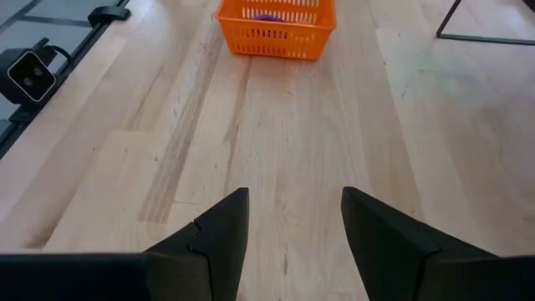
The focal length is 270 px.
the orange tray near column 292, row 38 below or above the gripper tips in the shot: above
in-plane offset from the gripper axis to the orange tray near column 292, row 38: 19 millimetres right; 71 millimetres up
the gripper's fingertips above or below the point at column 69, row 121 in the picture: below
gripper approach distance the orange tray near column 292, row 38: 281 millimetres
